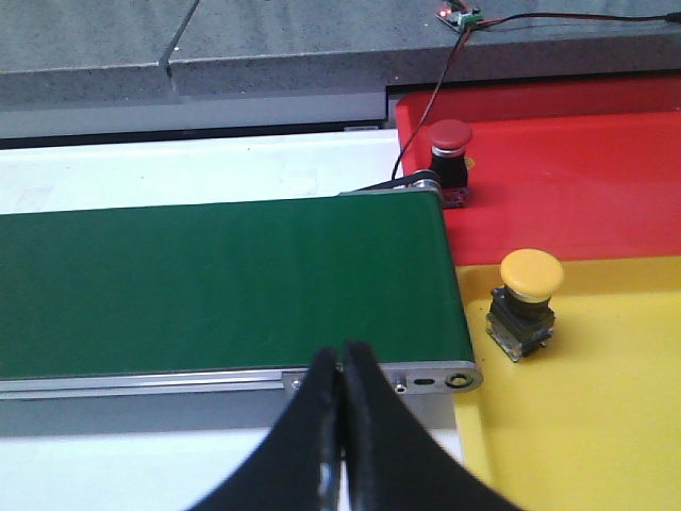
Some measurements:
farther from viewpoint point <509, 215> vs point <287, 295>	Point <509, 215>
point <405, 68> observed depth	53.1 cm
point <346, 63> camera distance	52.7 cm
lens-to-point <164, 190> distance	54.2 cm
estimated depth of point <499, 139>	55.4 cm
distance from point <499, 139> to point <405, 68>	12.4 cm
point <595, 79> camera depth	54.5 cm
